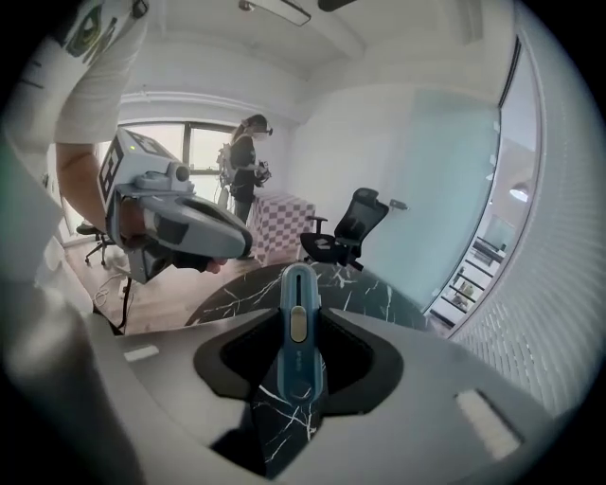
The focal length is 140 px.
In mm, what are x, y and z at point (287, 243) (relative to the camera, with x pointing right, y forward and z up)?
(-181, 1682, -56)

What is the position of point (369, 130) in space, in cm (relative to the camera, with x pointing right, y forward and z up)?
(85.6, 145.9, 139.1)

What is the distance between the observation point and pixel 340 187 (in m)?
1.96

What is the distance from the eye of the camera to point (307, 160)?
235.9cm

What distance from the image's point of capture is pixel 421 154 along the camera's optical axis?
43.80 inches

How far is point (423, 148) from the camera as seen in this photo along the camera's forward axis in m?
1.08

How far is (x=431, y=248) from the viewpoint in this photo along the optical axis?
1.22 metres

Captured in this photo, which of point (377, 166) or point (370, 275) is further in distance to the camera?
point (370, 275)

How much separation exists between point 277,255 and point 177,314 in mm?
1279

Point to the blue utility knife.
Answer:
[297, 332]

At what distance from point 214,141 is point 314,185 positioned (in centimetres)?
211.8

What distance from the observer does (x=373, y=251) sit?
5.698 feet

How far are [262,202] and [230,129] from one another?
7.041 ft

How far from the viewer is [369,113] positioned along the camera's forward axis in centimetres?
138.6

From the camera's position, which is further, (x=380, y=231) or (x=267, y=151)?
(x=267, y=151)

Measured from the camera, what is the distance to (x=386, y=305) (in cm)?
48.2

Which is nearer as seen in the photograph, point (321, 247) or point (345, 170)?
point (321, 247)

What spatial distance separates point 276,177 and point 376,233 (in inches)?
89.68
